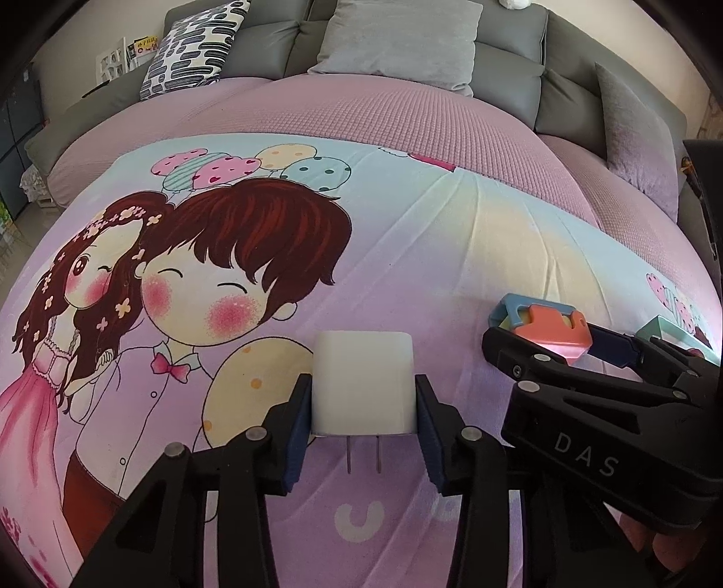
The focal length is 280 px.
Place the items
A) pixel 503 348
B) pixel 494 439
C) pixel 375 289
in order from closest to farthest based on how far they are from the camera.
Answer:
pixel 494 439, pixel 503 348, pixel 375 289

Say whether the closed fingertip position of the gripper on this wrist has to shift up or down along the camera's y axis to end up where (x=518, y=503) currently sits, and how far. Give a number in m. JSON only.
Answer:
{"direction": "down", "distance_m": 0.061}

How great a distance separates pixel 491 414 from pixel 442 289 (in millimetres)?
75

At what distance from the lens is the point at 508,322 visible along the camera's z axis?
0.125 metres

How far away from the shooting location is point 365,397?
0.323 feet

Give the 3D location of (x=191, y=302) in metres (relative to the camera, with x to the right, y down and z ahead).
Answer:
(-0.095, -0.005, 0.136)

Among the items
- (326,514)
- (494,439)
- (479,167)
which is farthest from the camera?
(479,167)

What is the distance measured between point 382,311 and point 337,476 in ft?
0.275

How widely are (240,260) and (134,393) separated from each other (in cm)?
10.0

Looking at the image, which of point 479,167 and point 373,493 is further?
point 479,167

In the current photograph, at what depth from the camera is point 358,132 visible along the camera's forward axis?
288 mm

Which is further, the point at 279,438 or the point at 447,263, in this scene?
the point at 447,263

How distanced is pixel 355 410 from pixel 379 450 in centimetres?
3.1

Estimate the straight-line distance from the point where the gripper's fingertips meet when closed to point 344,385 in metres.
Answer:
0.032

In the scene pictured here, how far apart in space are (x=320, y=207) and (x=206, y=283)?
0.301 feet

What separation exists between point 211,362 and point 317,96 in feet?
1.504

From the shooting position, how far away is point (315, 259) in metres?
0.157

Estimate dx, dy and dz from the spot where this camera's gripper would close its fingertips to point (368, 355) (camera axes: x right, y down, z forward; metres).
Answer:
(0.003, -0.018, -0.025)

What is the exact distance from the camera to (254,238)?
16.2cm

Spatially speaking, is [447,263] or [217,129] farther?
[217,129]

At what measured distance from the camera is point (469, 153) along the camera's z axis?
0.949 ft

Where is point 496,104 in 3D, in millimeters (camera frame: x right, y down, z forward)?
(380, -577, 543)

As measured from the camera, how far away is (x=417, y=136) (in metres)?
0.294

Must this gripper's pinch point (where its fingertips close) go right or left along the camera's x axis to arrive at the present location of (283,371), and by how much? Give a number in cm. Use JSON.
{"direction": "left", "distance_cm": 3.6}

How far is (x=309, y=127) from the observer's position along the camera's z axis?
291mm

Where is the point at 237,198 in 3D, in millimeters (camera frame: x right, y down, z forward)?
(-92, -85, 181)

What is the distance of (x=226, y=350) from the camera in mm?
127
